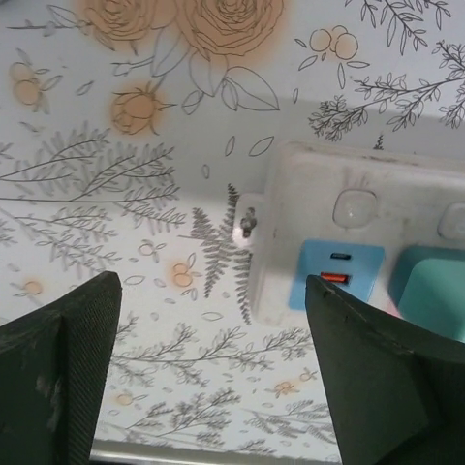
Trimming the picture from its left side, which would disappear sooner: the teal plug at x=464, y=300 or the power strip at x=357, y=174?
[A] the power strip
[B] the teal plug
A

Which would be the incorrect pick if the instruction was 'take the one on the right in this view', the teal plug at x=464, y=300 or the blue USB module at x=338, y=270?
[A] the blue USB module
[B] the teal plug
A

